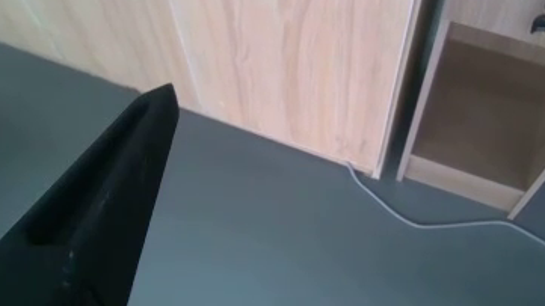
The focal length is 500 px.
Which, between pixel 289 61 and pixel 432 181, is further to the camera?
pixel 432 181

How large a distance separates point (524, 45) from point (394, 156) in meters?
0.420

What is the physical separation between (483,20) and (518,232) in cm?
61.9

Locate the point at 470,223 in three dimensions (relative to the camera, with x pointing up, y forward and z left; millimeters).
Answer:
(-164, 1123, -456)

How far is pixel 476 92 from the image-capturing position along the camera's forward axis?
115.0 centimetres

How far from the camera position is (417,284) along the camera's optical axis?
1.065m

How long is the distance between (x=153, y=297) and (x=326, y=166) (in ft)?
1.567

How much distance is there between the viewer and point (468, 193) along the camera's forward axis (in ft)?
3.650

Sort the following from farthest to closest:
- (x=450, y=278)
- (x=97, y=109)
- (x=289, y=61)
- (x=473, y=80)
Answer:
(x=97, y=109)
(x=473, y=80)
(x=450, y=278)
(x=289, y=61)

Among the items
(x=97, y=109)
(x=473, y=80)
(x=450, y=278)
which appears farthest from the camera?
(x=97, y=109)

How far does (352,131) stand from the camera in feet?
3.334

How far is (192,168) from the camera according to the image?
4.003 ft

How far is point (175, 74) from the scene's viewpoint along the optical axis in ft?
3.624

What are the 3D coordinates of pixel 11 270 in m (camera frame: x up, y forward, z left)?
(-0.018, 0.082, 0.040)

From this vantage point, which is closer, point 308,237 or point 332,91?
point 332,91

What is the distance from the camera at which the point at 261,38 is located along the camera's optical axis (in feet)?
2.952

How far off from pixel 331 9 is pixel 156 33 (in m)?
0.409

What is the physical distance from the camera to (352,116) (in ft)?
3.197

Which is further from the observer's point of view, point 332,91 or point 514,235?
point 514,235

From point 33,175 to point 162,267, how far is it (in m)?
0.383

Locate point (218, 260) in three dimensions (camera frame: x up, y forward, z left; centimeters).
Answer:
(-22.9, 110.6, 11.2)

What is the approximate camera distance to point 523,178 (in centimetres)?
103.1

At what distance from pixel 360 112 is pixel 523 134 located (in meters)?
0.422
